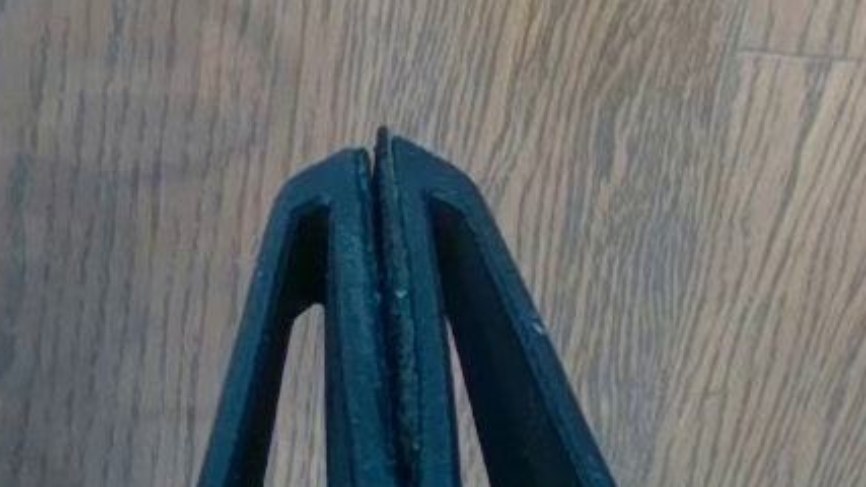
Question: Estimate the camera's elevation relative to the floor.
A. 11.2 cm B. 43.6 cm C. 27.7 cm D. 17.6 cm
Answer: B.

